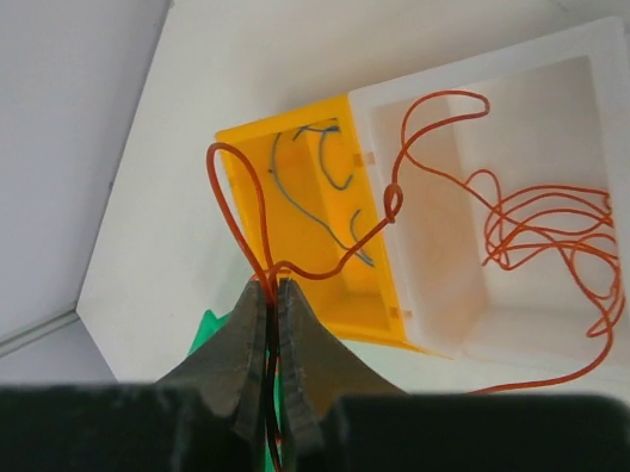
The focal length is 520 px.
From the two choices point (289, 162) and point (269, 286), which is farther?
point (289, 162)

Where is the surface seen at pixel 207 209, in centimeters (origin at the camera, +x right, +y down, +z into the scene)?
(-11.5, -2.9, 52.5)

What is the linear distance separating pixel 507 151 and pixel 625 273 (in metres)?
0.110

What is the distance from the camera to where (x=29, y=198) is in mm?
611

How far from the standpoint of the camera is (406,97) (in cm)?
23.9

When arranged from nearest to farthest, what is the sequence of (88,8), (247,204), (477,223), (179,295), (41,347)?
(477,223)
(247,204)
(88,8)
(179,295)
(41,347)

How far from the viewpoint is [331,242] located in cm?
40.9

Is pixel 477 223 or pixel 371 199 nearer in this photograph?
pixel 371 199

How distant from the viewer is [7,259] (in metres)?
0.689

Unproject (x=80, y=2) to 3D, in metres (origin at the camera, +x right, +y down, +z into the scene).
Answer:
(-0.212, -0.210, 0.435)

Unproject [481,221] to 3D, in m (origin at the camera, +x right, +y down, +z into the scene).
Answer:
(0.099, -0.010, 0.319)

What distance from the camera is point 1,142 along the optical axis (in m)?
0.508

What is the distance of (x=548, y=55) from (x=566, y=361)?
16.3 centimetres

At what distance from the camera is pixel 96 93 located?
0.536 m

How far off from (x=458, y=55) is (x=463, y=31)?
13 mm

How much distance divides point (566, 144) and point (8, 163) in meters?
0.544

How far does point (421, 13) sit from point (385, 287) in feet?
0.534

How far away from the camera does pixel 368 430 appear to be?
31 millimetres

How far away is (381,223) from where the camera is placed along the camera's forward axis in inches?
10.69

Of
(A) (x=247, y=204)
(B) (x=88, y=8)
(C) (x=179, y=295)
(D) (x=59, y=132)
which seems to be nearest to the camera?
(A) (x=247, y=204)

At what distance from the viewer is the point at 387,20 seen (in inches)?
12.58

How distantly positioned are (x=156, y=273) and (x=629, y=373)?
526mm

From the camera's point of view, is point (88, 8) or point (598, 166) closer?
point (598, 166)
